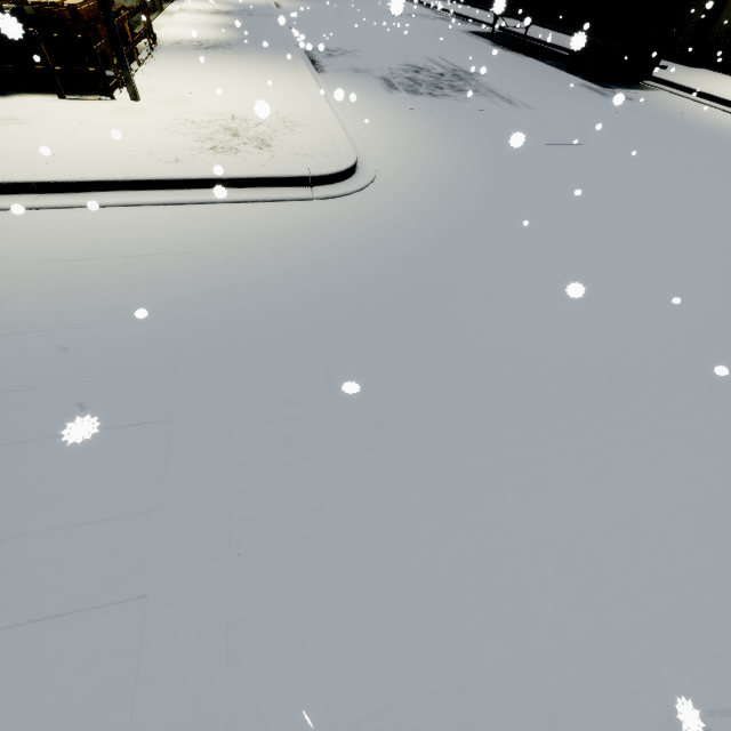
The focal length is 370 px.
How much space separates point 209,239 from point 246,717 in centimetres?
531

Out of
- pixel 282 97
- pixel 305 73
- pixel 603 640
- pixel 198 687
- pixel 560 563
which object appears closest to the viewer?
pixel 198 687

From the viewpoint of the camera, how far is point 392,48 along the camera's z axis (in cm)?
1781

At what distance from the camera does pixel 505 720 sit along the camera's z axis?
215cm

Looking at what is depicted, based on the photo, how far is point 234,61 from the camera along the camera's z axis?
12312 mm

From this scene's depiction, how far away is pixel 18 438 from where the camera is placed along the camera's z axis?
10.2 feet

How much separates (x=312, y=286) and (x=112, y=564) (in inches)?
136

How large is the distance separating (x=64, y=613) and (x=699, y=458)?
5220 millimetres

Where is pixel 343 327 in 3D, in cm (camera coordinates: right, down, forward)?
(-26, -45, 429)

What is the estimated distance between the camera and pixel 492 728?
212 cm

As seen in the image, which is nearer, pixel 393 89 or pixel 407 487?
pixel 407 487

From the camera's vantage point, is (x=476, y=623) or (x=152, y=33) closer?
(x=476, y=623)

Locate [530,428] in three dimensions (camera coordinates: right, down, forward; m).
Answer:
(1.59, 0.61, 3.53)

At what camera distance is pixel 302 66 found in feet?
40.3

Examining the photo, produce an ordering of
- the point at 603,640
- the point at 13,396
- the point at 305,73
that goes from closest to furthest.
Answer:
the point at 603,640 → the point at 13,396 → the point at 305,73

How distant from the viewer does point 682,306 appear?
507 centimetres

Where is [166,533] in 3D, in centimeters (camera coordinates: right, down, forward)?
(-146, 124, 268)

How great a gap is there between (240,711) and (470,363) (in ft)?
11.0

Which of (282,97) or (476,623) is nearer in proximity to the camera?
(476,623)

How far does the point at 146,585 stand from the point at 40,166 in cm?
708

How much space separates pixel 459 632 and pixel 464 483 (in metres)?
1.05

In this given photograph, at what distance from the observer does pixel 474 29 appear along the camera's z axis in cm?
2567

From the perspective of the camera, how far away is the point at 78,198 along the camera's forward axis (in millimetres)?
5773
